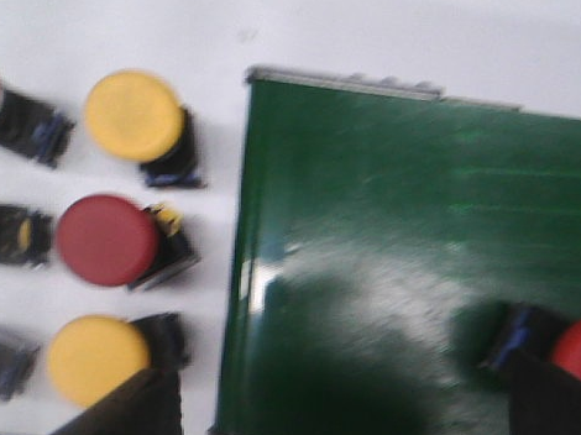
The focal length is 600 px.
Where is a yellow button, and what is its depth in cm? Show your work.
Position in the image: (132, 108)
Opposite edges: (87, 99), (180, 130)
Span in the image = sqrt((180 - 87)^2 + (130 - 99)^2) = 98 px
Real span: about 3.8 cm
Distance = focal length * real span / span in the image = 600 * 3.8 / 98 = 23.3 cm
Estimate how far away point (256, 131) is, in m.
0.246
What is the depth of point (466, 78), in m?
0.317
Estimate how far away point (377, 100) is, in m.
0.246
